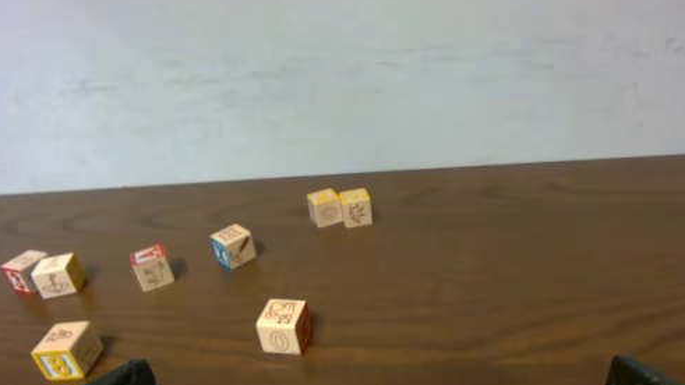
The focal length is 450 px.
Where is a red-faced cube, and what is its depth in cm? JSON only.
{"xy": [17, 268], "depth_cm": 42.4}
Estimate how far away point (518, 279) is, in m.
0.389
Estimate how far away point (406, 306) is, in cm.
37.3
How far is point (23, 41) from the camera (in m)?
0.553
